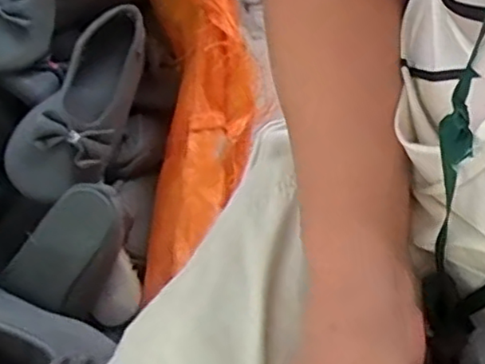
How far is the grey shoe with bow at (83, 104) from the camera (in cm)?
64.8
